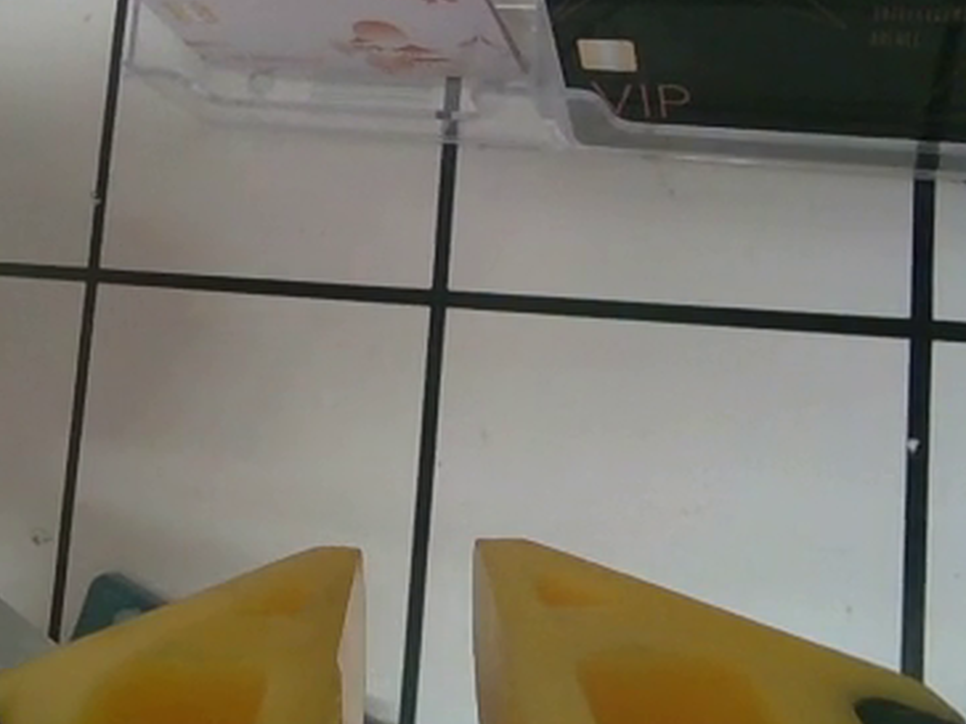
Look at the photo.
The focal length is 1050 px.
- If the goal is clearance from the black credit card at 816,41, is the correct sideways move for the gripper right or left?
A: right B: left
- B
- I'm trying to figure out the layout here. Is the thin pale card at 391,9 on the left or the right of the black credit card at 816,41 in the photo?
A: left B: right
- A
